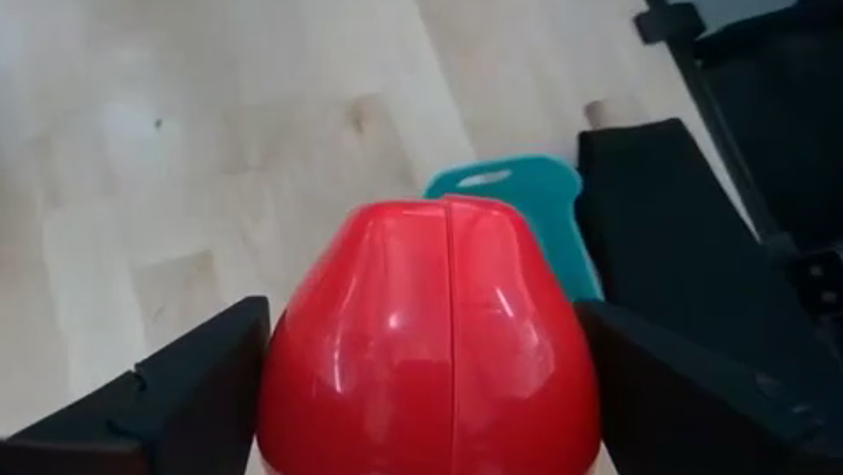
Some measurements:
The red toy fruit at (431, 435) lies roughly 33 mm from the fingertips.
